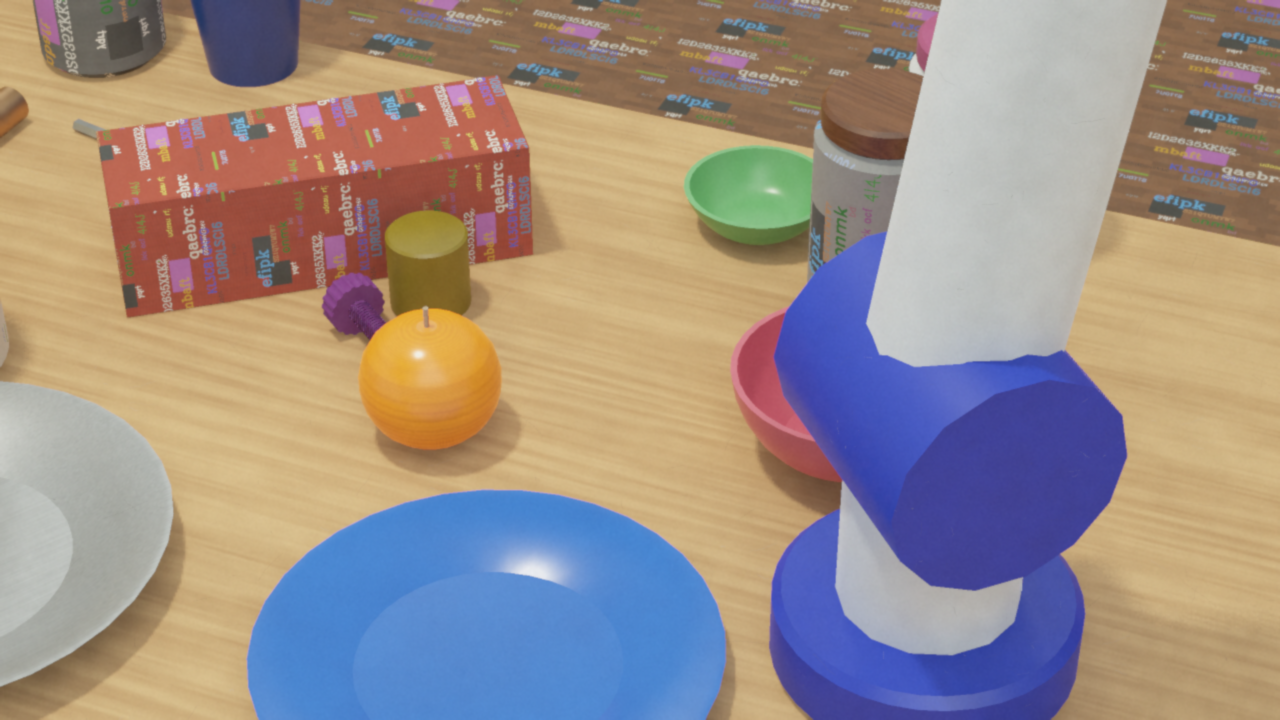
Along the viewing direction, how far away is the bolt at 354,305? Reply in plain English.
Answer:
Depth: 1.18 m.
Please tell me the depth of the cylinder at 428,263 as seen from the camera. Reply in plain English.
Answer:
That's 1.17 m.
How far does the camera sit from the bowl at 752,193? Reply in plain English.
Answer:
It's about 1.28 m away.
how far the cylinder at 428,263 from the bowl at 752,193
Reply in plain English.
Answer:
It comes to 0.20 m.
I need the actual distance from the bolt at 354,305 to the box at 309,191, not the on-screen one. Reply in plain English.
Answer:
Straight line: 0.06 m.
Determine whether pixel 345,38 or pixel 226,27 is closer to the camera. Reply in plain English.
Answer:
Pixel 226,27 is closer to the camera.
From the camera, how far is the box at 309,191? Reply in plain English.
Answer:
It's about 1.19 m away.
